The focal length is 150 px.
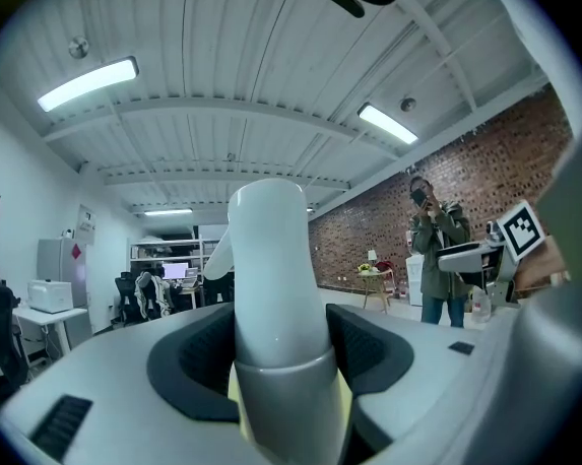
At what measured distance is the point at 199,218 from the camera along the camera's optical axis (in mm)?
3853

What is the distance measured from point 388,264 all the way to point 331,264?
6.961 ft

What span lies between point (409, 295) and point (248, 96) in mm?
3679

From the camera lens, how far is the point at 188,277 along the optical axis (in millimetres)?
2681

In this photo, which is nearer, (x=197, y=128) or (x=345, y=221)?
(x=197, y=128)

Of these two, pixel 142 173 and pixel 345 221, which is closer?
pixel 142 173

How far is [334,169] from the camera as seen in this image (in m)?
3.049

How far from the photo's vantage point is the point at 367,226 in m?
3.312

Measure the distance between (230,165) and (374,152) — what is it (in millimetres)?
2683

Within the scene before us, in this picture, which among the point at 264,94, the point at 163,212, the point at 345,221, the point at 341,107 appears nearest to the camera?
the point at 264,94

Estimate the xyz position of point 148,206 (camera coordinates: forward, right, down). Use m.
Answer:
(2.900, -3.508, -0.647)

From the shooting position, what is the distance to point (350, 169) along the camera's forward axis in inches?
121.70

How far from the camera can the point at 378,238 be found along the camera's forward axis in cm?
306.8

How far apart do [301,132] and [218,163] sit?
142.5 centimetres

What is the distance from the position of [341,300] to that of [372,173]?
298.6 cm

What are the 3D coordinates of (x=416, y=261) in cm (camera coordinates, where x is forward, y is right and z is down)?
(214.5, 208.9, 47.7)

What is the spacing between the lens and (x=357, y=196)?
3540 mm

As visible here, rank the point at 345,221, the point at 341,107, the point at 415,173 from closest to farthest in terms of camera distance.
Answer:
1. the point at 341,107
2. the point at 415,173
3. the point at 345,221

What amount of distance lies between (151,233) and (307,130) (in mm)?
4987

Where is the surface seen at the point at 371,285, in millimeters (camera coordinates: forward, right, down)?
(3128, 1791, 1182)

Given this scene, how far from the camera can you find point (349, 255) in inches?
148.62

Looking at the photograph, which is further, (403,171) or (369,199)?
(369,199)

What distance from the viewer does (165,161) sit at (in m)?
1.869
